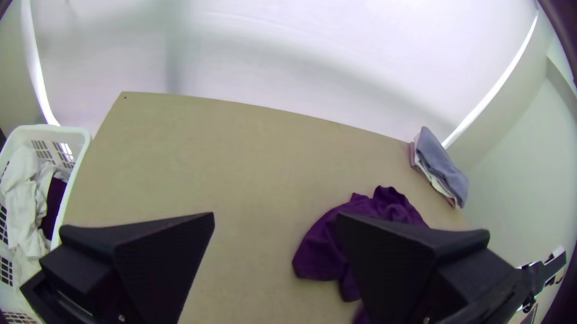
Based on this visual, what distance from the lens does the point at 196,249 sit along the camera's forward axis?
0.084 metres

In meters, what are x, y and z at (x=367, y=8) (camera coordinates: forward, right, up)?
(0.368, 0.235, 0.395)

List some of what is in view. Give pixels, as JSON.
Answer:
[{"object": "white plastic laundry basket", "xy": [82, 140]}]

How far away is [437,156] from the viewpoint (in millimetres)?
560

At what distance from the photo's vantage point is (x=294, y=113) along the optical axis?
0.544 meters

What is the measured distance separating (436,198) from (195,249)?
2.525 ft

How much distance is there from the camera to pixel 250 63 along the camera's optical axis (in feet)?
1.606

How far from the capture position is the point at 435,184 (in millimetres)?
569

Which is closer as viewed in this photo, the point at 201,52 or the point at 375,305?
the point at 375,305

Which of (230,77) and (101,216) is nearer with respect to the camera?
(101,216)

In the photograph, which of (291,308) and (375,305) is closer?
(375,305)

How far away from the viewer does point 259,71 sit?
0.513 meters

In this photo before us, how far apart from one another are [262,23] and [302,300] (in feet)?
1.848

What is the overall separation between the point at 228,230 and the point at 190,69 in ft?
1.360

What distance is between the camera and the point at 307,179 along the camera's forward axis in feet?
1.388

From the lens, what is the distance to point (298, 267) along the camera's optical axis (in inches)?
11.46

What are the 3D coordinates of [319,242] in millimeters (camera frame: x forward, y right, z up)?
(305, 71, -120)

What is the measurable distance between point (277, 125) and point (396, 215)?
1.088 feet
